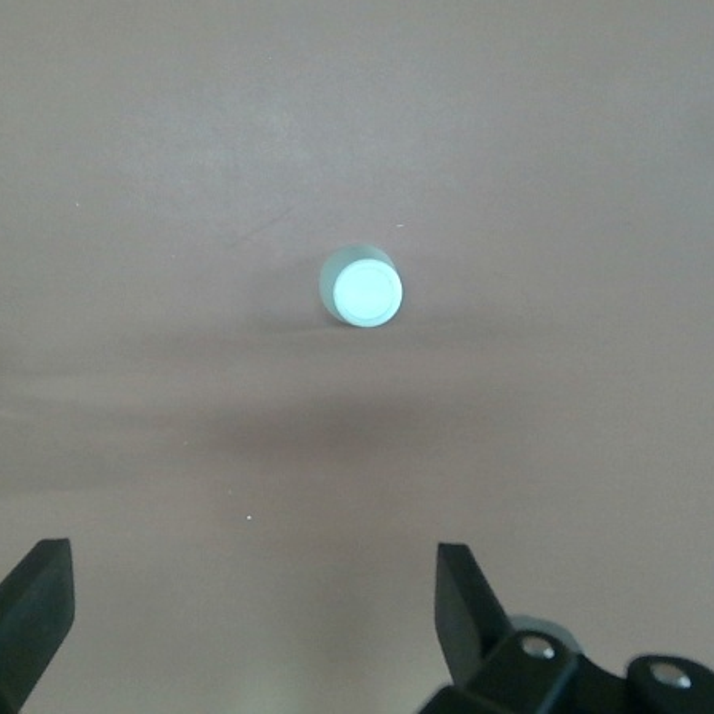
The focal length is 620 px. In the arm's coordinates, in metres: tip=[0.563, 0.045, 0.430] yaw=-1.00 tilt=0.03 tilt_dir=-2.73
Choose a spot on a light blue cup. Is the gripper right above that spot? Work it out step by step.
Light blue cup: pixel (359, 282)
Spot straight below the gripper: (288, 332)
Gap right in the image ≈ 0.060 m
Gap up in the image ≈ 0.052 m
Image right, in the arm's axes = (cos(yaw), sin(yaw)) = (cos(-1.00), sin(-1.00)) = (0.540, -0.841)
Image up, in the arm's axes = (-sin(yaw), cos(yaw)) = (0.841, 0.540)
Move = gap right · image right + gap up · image up = 0.060 · (0.540, -0.841) + 0.052 · (0.841, 0.540) = (0.076, -0.022) m
Goal = tip + move = (0.563, 0.045) + (0.076, -0.022) = (0.639, 0.023) m
Length of the move = √(0.076² + (-0.022)²) = 0.079 m
Lined up (within 0.02 m)? 0.079 ≥ 0.02, so no
